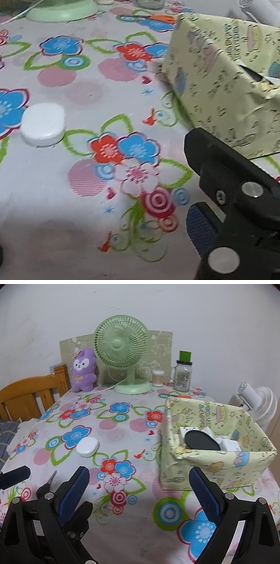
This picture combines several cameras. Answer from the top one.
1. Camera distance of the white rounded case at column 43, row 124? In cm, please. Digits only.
22.4
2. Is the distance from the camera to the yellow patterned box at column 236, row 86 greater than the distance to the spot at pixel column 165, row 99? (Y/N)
N.
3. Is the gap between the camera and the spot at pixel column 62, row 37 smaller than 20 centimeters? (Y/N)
N.
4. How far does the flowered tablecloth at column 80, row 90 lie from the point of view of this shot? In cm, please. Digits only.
29.4
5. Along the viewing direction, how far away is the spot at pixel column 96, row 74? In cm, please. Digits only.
32.5
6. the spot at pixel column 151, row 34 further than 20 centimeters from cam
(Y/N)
Y.
